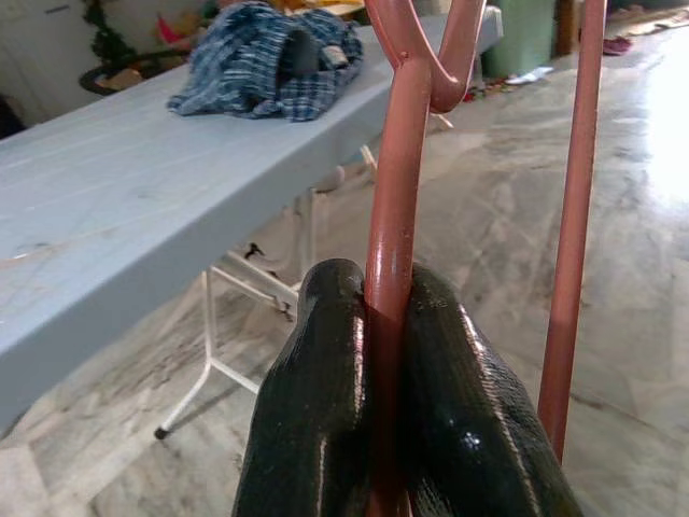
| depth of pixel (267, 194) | 39.6 centimeters |
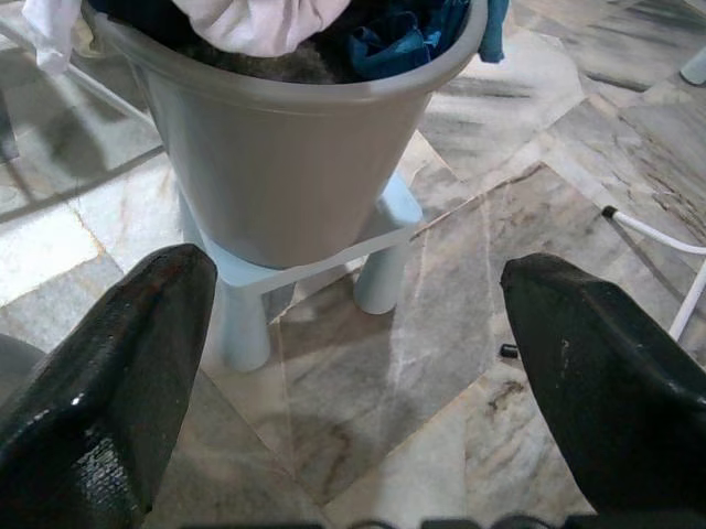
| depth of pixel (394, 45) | 34.6 centimeters |
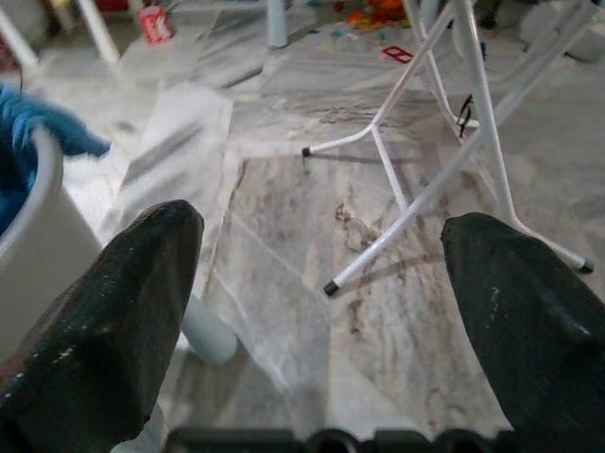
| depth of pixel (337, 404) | 76.8 centimeters |
